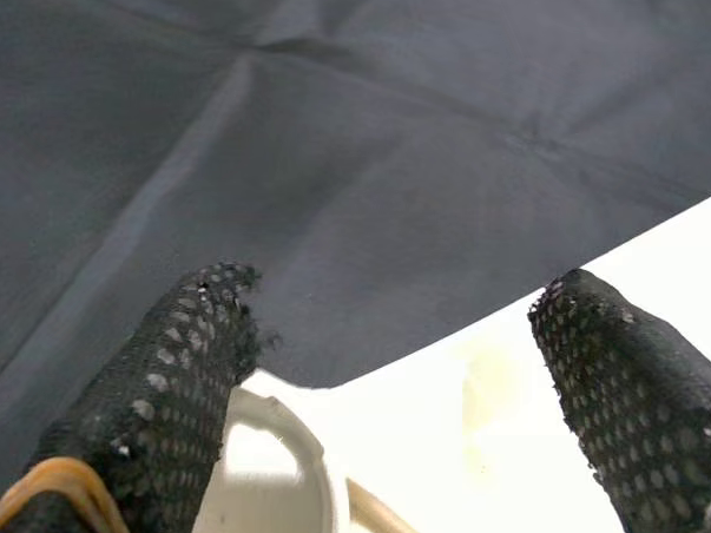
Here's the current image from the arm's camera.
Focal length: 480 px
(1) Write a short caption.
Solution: Gripper fingers above a white surface and a dark creased sheet.
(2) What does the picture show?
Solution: Two black, mesh-textured gripper fingers reach over a white surface with a rounded pale object on it, next to a large creased dark grey sheet.
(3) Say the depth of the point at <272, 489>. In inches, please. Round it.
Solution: 4 in
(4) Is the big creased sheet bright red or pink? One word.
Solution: Grey
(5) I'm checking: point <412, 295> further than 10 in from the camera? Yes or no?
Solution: no
